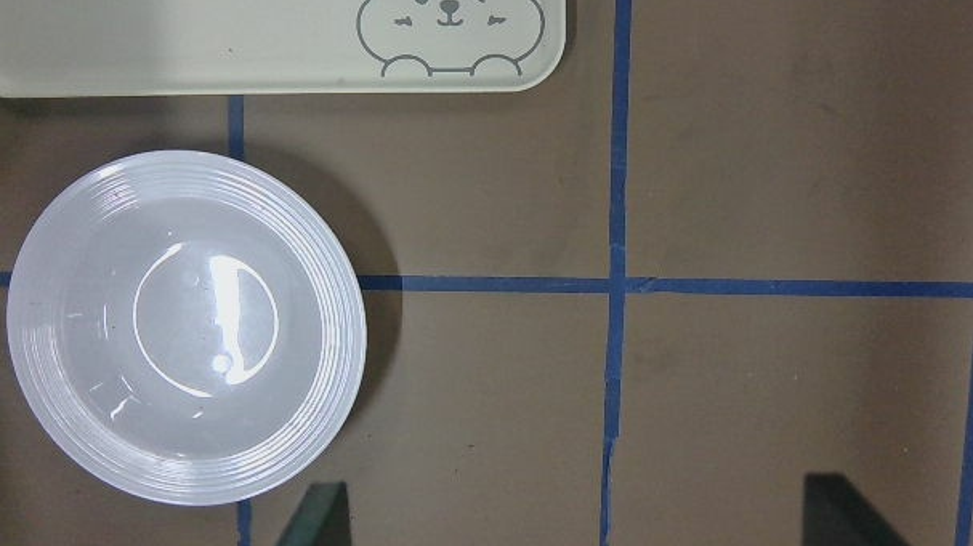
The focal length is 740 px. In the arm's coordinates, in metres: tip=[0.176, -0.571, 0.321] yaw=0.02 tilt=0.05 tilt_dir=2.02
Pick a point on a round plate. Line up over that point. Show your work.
Round plate: pixel (186, 325)
Where the gripper would land: (548, 292)
Gap right in the image ≈ -0.236 m
Gap up in the image ≈ -0.018 m
Image right, in the arm's axes = (cos(yaw), sin(yaw)) = (cos(0.02), sin(0.02)) = (1.000, 0.020)
Image up, in the arm's axes = (-sin(yaw), cos(yaw)) = (-0.020, 1.000)
Move = gap right * image right + gap up * image up = -0.236 * (1.000, 0.020) + (-0.018) * (-0.020, 1.000) = (-0.236, -0.023) m
Goal = tip + move = (0.176, -0.571) + (-0.236, -0.023) = (-0.060, -0.594) m
Distance to move = sqrt((-0.236)^2 + (-0.023)^2) = 0.237 m
Lined up to begin with (within 0.02 m)? 0.237 >= 0.02, so no
